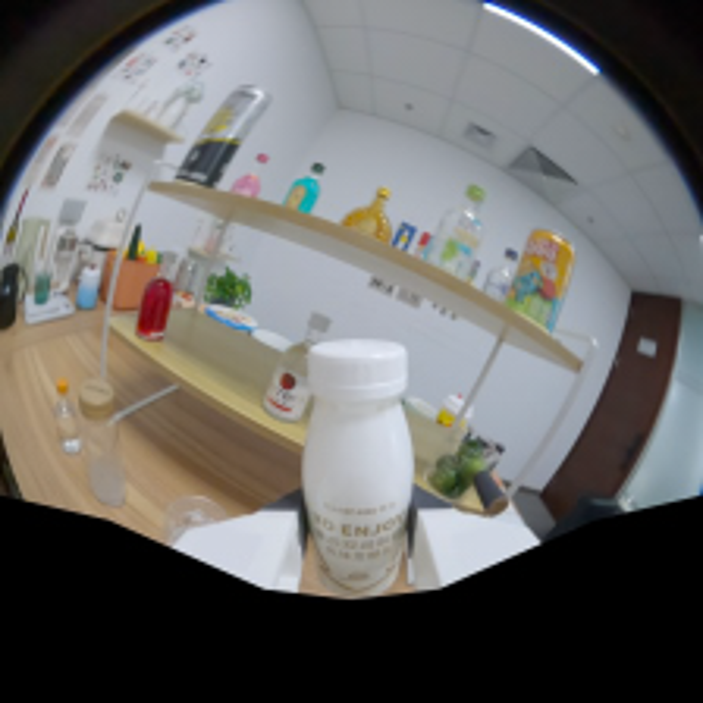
the red-labelled bottle at (287, 384) depth estimate: 226mm
camera depth of the surface at (258, 497): 318mm
the red bottle at (155, 305) depth (from camera): 232mm
nearer to lens (the surface at (415, 136) / the white plastic bottle at (356, 456)): the white plastic bottle at (356, 456)
far object the long wooden shelf at (362, 252) vs the small plant at (230, 287): the small plant
camera-nearest of the surface at (560, 249) and the surface at (343, 193): the surface at (560, 249)
